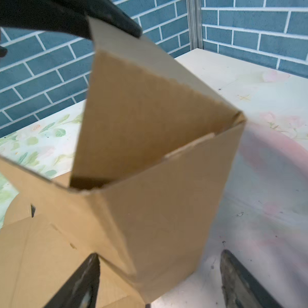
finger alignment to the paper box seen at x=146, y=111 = Left: 0.1 inches; up: 3.1 inches
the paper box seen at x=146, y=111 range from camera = 1.8 inches
